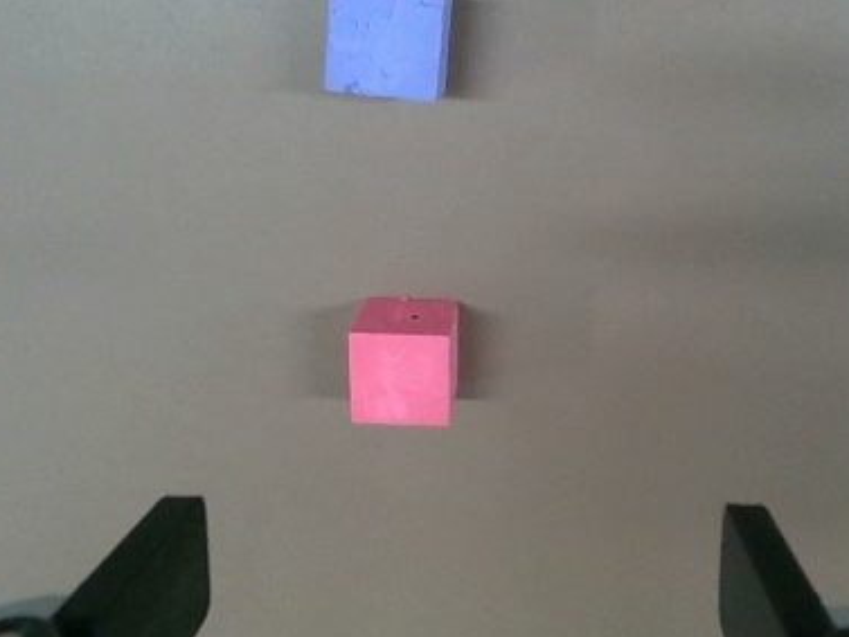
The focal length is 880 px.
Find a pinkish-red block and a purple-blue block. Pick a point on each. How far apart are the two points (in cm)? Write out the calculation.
Pinkish-red block: pixel (401, 338), depth ≈ 51.2 cm
Purple-blue block: pixel (386, 28), depth ≈ 46.7 cm
Gap in the image plane ≈ 17.2 cm
Depth gap = 51.2 − 46.7 = 4.5 cm
Distance = √(gap in the image plane² + depth gap²) = √(17.2² + 4.5²) = 17.8 cm
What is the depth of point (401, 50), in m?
0.469
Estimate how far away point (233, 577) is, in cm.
62.3
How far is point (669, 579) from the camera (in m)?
0.620
